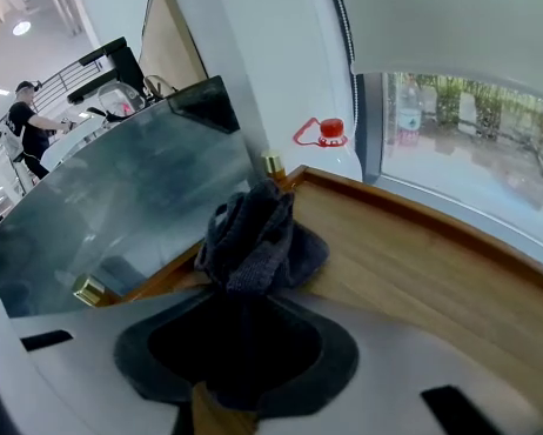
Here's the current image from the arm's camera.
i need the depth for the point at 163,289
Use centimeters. I'd estimate 13.9 centimeters.
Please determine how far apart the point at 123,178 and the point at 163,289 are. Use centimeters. Around 11.0 centimeters.
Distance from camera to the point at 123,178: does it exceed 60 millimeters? yes
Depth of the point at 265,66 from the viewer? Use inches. Roughly 6.6 inches from the viewpoint.
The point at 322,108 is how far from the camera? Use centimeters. Approximately 26.2 centimeters.
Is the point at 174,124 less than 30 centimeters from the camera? yes
